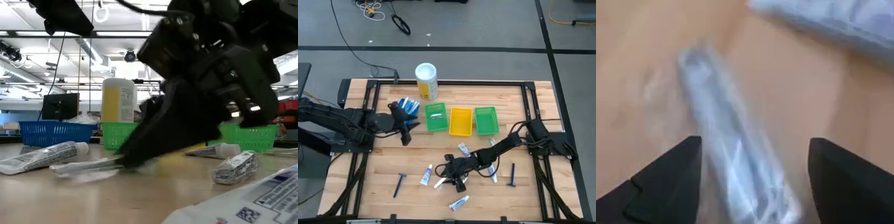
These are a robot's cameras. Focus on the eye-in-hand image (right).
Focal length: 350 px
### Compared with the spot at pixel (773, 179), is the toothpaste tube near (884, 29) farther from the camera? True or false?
true

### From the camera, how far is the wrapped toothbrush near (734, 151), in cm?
11.3 cm

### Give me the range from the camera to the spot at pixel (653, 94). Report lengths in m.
0.130 m

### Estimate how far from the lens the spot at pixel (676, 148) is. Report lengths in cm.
9.3 cm

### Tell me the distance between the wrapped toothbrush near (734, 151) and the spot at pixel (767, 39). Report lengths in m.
0.052 m

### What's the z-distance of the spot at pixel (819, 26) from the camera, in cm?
14.3 cm

